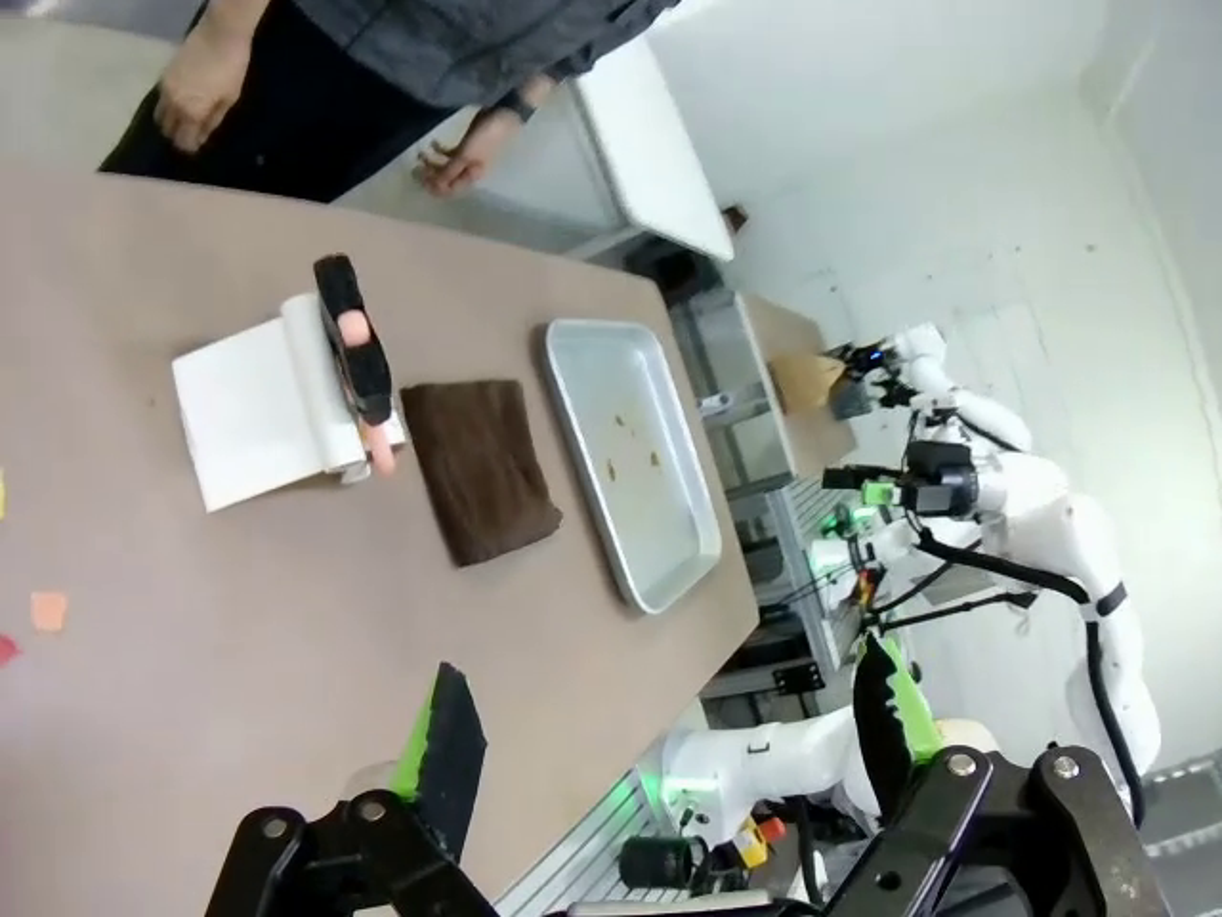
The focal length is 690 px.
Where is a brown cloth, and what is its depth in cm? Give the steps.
Pixel: (468, 428)
Edge pixels: (457, 385), (509, 551)
Size in pixels = sqrt((509 - 457)^2 + (551 - 385)^2) = 174 px
Real size ≈ 16.0 cm
Depth = focal length * real size / size in pixels = 690 * 16.0 / 174 = 63.4 cm
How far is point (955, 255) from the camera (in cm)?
360.1
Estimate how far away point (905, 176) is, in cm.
361.7
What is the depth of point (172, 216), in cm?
39.1
